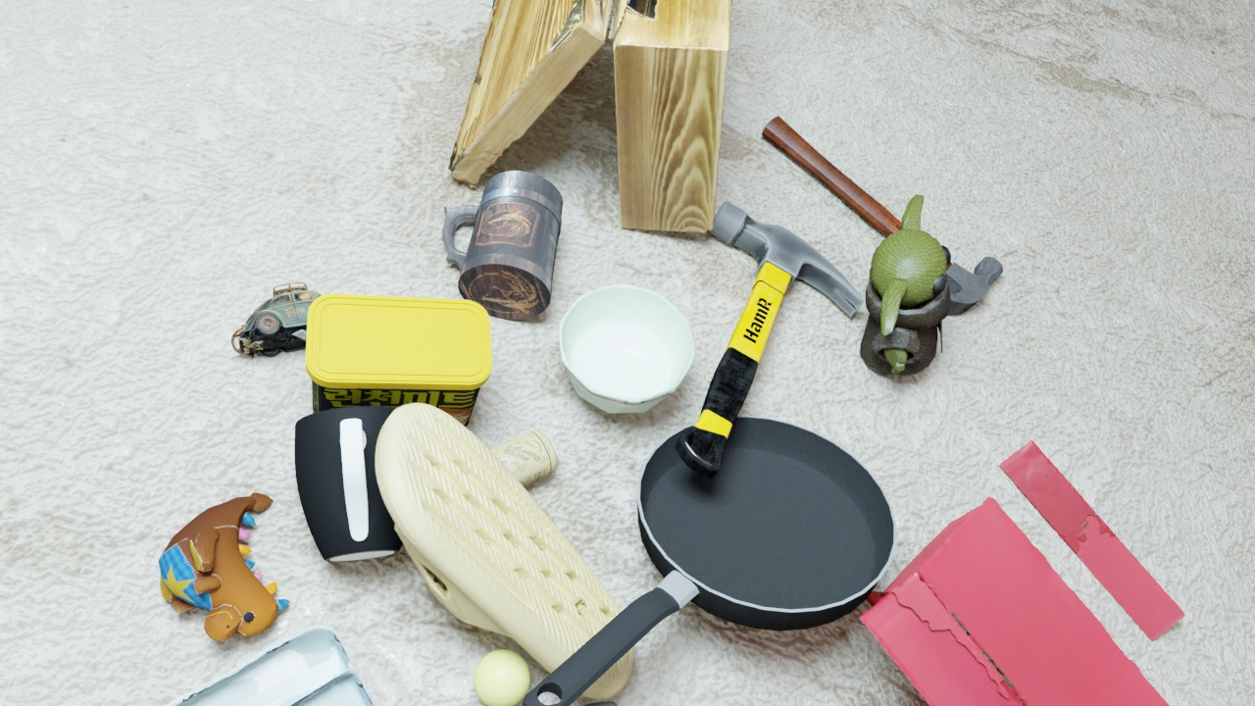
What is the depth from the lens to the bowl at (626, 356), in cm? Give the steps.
Opposite edges: (559, 347), (694, 347)
True size parallel to the image plane ≈ 11.7 cm
Size in the image = 694 − 559 = 135 px
Focal length ≈ 900 px
Distance = focal length × true size / size in the image = 900 × 11.7 / 135 = 78.0 cm
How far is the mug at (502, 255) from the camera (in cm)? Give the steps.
Opposite edges: (509, 170), (509, 320)
True size parallel to the image plane ≈ 13.4 cm
Size in the image = 320 − 170 = 150 px
Distance = focal length × true size / size in the image = 900 × 13.4 / 150 = 80.4 cm
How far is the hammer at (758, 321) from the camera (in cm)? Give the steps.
Opposite edges: (840, 272), (679, 457)
True size parallel to the image plane ≈ 22.3 cm
Size in the image = √((840 − 679)² + (457 − 272)²) = 245 px
Distance = focal length × true size / size in the image = 900 × 22.3 / 245 = 81.9 cm
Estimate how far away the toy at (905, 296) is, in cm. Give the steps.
Opposite edges: (919, 195), (899, 374)
True size parallel to the image plane ≈ 17.2 cm
Size in the image = √((919 − 899)² + (374 − 195)²) = 180 px
Distance = focal length × true size / size in the image = 900 × 17.2 / 180 = 86.0 cm
